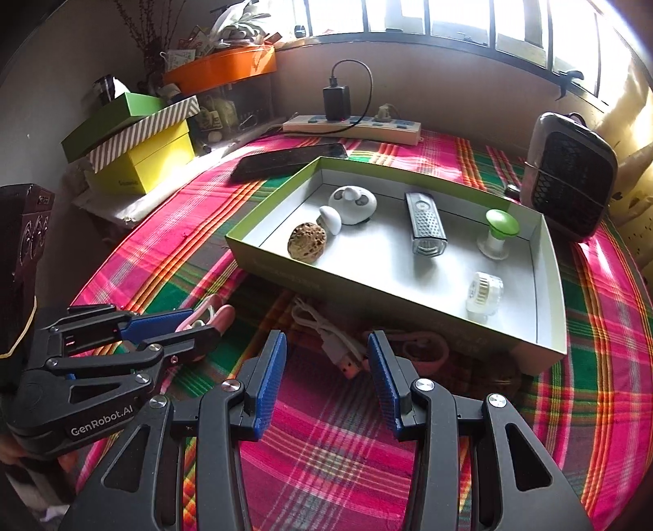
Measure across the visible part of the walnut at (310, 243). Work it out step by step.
Real span ≈ 2.6 cm
Endpoints: (289, 237), (324, 247)
Span in the image = sqrt((324 - 289)^2 + (247 - 237)^2) = 36 px
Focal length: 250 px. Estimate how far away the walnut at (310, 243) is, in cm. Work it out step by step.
Distance = focal length * real span / span in the image = 250 * 2.6 / 36 = 18.1 cm
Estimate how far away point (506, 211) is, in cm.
18.4
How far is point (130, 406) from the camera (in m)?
0.070
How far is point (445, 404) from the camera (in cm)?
6.6
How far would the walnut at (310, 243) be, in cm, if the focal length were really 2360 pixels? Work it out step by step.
Distance = focal length * real span / span in the image = 2360 * 2.6 / 36 = 170.4 cm
